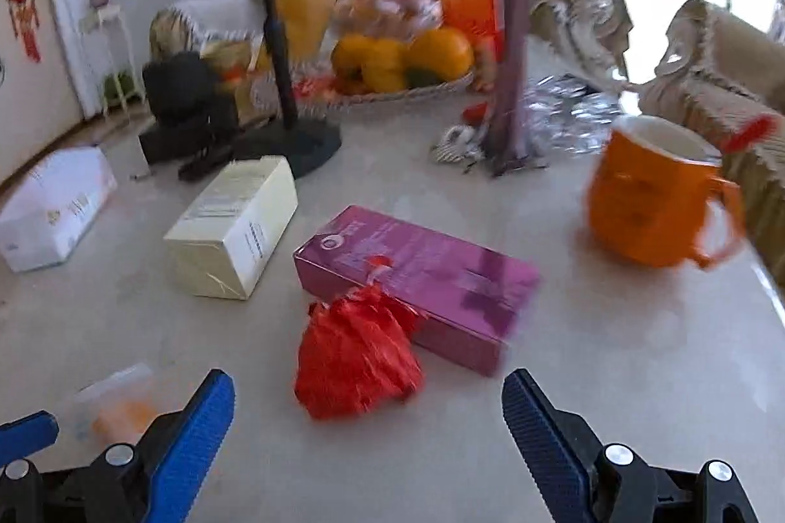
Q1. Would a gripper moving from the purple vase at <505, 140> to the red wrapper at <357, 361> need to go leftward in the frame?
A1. Yes

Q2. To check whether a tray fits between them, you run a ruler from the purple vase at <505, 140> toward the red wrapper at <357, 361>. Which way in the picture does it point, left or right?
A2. Left

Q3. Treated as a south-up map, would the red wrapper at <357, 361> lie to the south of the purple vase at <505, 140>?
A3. No

